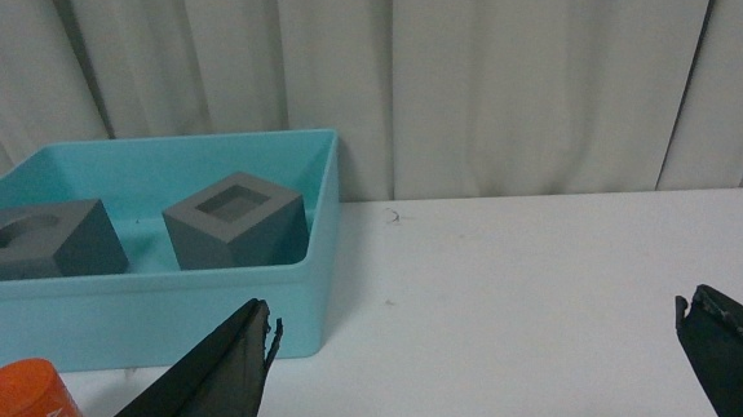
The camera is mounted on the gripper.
[request] my fingertips and the orange cylinder at (38, 415), less than 6 inches apart?
[reply] no
